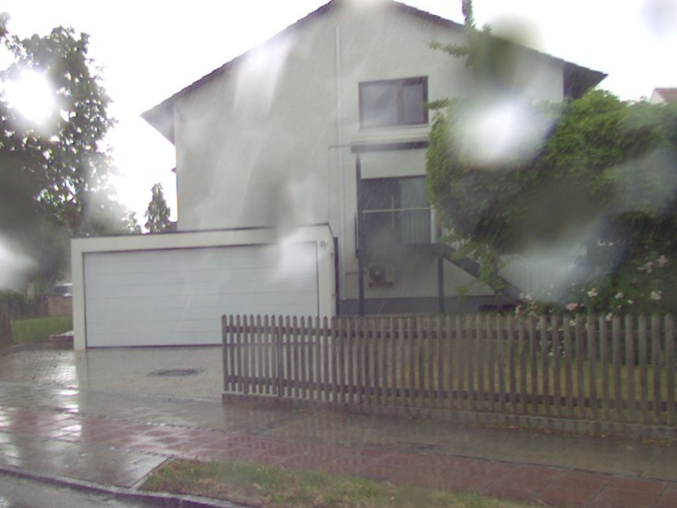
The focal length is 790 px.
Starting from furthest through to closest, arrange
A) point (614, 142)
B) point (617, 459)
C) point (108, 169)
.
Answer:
point (108, 169), point (614, 142), point (617, 459)

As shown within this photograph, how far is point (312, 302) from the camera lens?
1785 cm

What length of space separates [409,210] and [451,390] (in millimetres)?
15423

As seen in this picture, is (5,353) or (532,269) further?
(532,269)

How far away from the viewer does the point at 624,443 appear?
792 centimetres

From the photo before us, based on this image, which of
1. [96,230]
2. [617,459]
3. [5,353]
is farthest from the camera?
[96,230]

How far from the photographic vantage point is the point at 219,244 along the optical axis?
58.4 ft

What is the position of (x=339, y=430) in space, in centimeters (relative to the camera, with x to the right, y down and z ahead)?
(0, 199, 932)

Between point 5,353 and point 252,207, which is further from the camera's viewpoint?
point 252,207

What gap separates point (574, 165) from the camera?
11.6 metres

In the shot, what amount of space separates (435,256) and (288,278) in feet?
22.8

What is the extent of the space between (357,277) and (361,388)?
494 inches

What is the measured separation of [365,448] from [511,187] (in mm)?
4759

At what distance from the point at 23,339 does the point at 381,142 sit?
11.6 m

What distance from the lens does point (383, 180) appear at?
78.6ft

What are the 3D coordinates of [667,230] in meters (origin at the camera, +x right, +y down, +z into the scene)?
(4.50, -0.29, 12.45)

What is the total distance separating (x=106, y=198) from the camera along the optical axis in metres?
21.2

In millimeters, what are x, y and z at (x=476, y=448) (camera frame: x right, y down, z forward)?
(1383, 1959, 8536)

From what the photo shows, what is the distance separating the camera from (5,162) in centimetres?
2120

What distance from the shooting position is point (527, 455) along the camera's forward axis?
8315 millimetres

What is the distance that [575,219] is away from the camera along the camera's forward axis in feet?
38.3

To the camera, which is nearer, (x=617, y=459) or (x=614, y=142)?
(x=617, y=459)

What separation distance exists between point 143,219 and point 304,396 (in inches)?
2078
